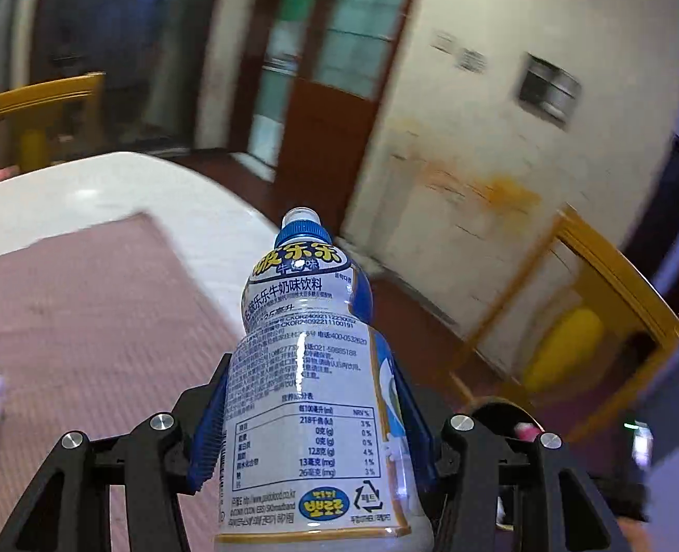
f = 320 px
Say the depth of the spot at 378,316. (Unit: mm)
1584
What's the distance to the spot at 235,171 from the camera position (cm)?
246.0
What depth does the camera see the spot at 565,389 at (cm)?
53.1
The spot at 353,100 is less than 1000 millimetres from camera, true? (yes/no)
No.
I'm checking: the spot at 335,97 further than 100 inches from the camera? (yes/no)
No.
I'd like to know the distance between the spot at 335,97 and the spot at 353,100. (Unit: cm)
15.7
